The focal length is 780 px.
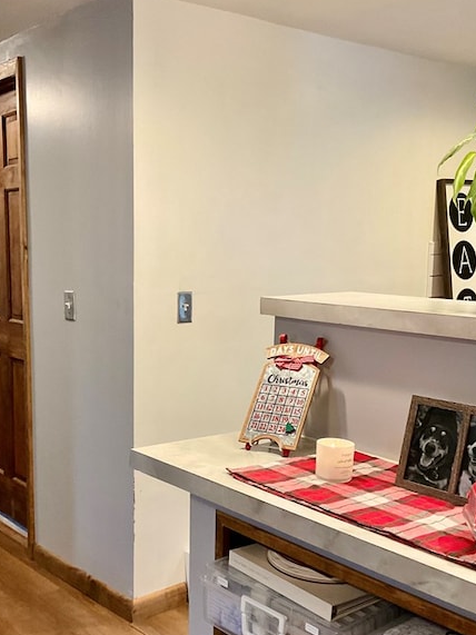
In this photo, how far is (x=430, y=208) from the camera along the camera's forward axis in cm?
396

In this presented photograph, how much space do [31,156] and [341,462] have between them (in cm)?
219

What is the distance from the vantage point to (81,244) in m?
2.95

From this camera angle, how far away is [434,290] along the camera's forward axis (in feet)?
13.4

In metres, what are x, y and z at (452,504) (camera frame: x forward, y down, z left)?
(1.43, 0.34, -0.39)

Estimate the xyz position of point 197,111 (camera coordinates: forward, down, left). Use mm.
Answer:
(2859, -741, 149)

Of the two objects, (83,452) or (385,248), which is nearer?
(83,452)

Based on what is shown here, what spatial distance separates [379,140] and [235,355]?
129 centimetres

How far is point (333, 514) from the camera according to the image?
1.36 meters

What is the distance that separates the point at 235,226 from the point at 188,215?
0.78ft

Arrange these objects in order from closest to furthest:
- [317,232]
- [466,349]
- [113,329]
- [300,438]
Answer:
[466,349] < [300,438] < [113,329] < [317,232]

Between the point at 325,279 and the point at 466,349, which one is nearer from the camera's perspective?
the point at 466,349

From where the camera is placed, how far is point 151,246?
108 inches

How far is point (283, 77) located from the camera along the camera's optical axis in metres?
3.16

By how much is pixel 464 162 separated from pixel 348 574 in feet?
2.59

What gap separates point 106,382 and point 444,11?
1862 millimetres

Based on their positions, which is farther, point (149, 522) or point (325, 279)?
point (325, 279)

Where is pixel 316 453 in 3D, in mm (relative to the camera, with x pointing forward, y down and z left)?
(1666, 292, -168)

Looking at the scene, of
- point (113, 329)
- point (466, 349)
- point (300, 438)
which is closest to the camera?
point (466, 349)

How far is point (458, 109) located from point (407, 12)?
3.70 ft

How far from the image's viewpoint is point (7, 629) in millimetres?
2755

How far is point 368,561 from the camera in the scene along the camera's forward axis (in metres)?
1.24

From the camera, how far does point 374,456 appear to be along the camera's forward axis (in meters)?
1.72
